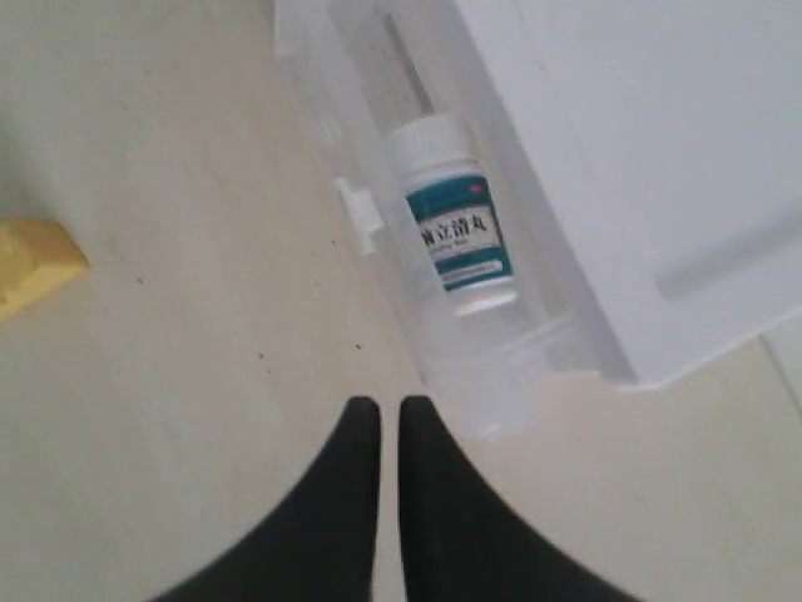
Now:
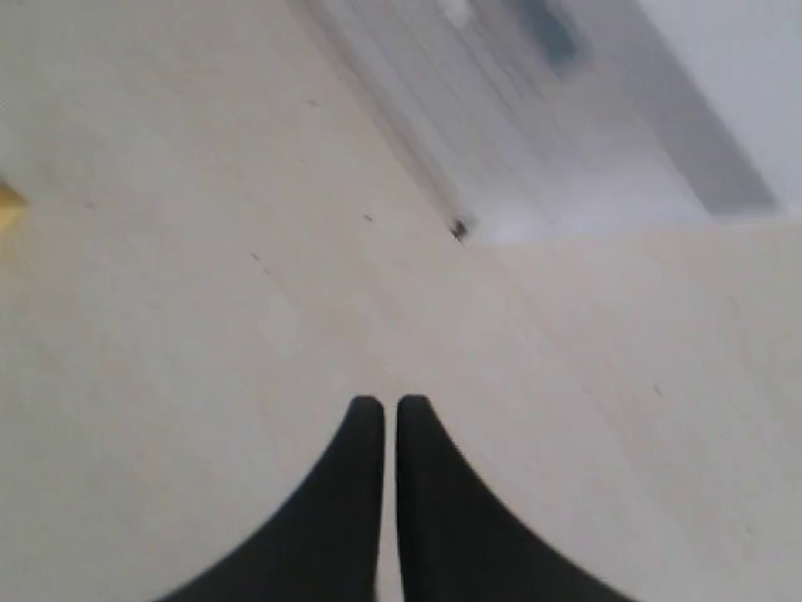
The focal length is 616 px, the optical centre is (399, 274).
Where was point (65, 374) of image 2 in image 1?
[69, 414]
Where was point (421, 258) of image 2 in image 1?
[391, 391]
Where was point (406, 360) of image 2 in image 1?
hidden
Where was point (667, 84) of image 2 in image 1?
[590, 303]
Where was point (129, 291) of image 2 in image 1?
[148, 357]
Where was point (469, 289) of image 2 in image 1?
hidden
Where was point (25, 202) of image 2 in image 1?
[89, 264]
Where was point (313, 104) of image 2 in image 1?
[339, 250]
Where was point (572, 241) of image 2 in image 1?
[512, 407]
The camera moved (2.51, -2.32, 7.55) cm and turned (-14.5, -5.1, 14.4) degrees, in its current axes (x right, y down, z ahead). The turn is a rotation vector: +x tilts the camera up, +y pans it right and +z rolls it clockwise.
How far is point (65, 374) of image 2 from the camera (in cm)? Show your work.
Match in image 1: (69, 414)
Lens distortion: small
Without the rotation = (69, 414) rotated by (14.5, 5.1, -14.4) degrees = (170, 320)
Parallax in x = 170 - 65 = 105 px
Pixels from centre = 170 - 399 = -229 px
Depth = (focal length * move right - pixels from centre * move ahead) / parallax = (616 * 2.51 - (-229) * 7.55) / 105 = (1546.16 - (-1728.95)) / 105 = 3275.11 / 105 = 31.2 cm
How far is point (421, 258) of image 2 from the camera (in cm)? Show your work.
Match in image 1: (391, 391)
Lens distortion: small
Without the rotation = (391, 391) rotated by (14.5, 5.1, -14.4) degrees = (455, 227)
Parallax in x = 455 - 421 = 34 px
Pixels from centre = 455 - 399 = 56 px
Depth = (focal length * move right - pixels from centre * move ahead) / parallax = (616 * 2.51 - 56 * 7.55) / 34 = (1546.16 - 422.8) / 34 = 1123.36 / 34 = 33.0 cm
